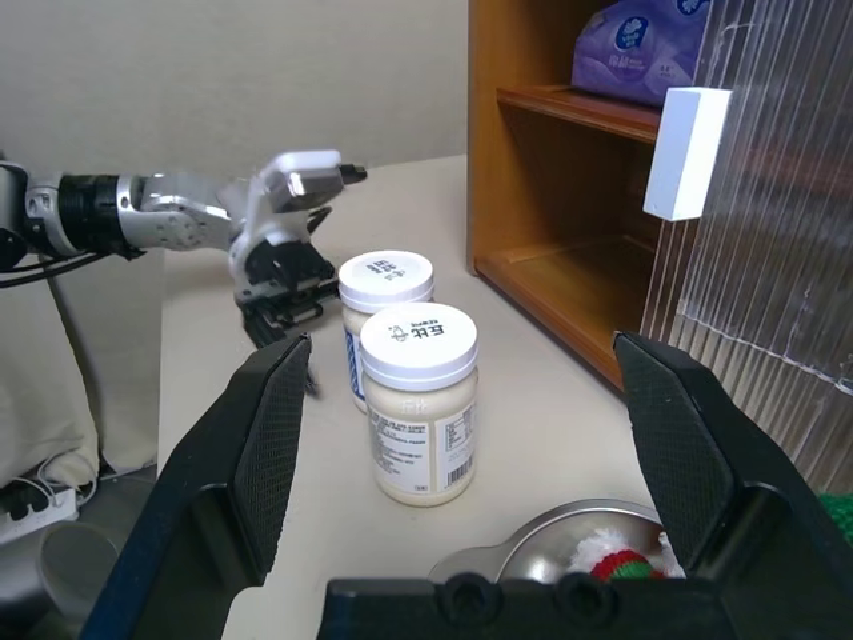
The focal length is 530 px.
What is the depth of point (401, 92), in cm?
95.3
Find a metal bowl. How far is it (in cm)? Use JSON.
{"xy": [537, 552], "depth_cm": 20.1}
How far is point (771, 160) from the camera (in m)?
0.196
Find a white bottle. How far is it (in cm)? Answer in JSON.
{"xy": [377, 280], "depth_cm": 28.2}
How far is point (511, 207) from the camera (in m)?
0.416
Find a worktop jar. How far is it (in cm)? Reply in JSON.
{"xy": [419, 347], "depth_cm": 22.6}
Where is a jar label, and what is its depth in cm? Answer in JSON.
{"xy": [457, 436], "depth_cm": 23.7}
